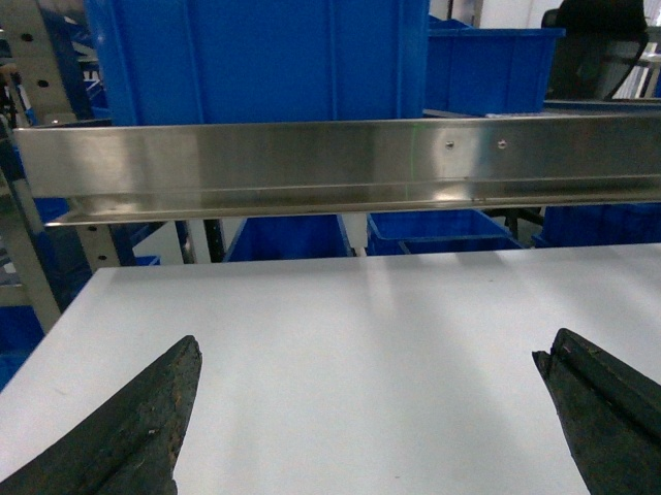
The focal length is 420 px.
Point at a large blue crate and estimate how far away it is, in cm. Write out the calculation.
Position in the image: (202, 61)
Edges: (100, 62), (425, 62)
Size in the image = 425 - 100 = 325 px
True size ≈ 31.7 cm
Depth = focal length × true size / size in the image = 420 × 31.7 / 325 = 41.0 cm
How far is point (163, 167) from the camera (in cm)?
41.8
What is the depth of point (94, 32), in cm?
38.8
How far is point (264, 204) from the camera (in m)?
0.456
